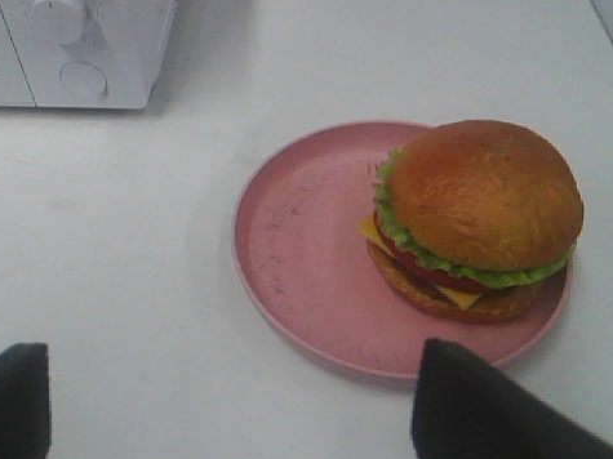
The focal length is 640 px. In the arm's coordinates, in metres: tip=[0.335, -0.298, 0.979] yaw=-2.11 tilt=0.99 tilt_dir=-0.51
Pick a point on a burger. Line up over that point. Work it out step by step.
Burger: at (476, 222)
Where the gripper would land: below the picture
Offset right in the picture ~ 0.127 m
Offset up in the picture ~ 0.153 m
Picture right, in the arm's axes = (cos(yaw), sin(yaw)) = (cos(-2.11), sin(-2.11)) = (-0.513, -0.858)
Picture up, in the arm's axes = (-sin(yaw), cos(yaw)) = (0.858, -0.513)
Move = offset right * picture right + offset up * picture up = 0.127 * (-0.513, -0.858) + 0.153 * (0.858, -0.513) = (0.066, -0.187) m
Target = tip + move = (0.335, -0.298) + (0.066, -0.187) = (0.401, -0.485) m
Length of the move = sqrt(0.066**2 + (-0.187)**2) = 0.198 m
Lined up already (within 0.02 m)? 0.198 >= 0.02, so no
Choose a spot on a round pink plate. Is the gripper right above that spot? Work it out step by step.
Round pink plate: at (309, 261)
Where the gripper would land: below the picture
Offset right in the picture ~ 0.048 m
Offset up in the picture ~ 0.185 m
Picture right, in the arm's axes = (cos(yaw), sin(yaw)) = (cos(-2.11), sin(-2.11)) = (-0.513, -0.858)
Picture up, in the arm's axes = (-sin(yaw), cos(yaw)) = (0.858, -0.513)
Move = offset right * picture right + offset up * picture up = 0.048 * (-0.513, -0.858) + 0.185 * (0.858, -0.513) = (0.134, -0.136) m
Target = tip + move = (0.335, -0.298) + (0.134, -0.136) = (0.469, -0.434) m
Length of the move = sqrt(0.134**2 + (-0.136)**2) = 0.191 m
Lined up (within 0.02 m)? 0.191 >= 0.02, so no
